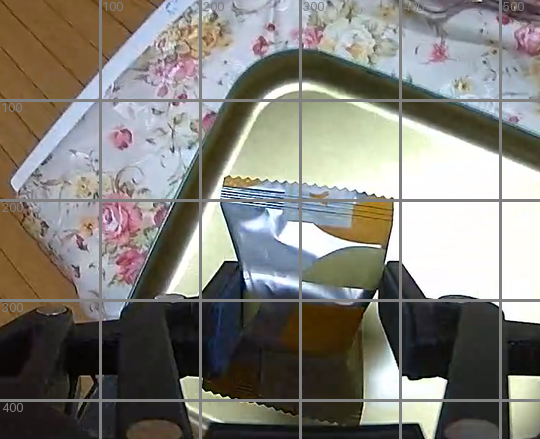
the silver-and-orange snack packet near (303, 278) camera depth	0.145 m.
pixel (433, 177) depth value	0.282 m.
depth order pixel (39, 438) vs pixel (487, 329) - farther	Pixel (487, 329).
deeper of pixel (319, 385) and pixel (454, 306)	Pixel (319, 385).
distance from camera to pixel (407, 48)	0.293 m.
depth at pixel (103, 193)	0.312 m.
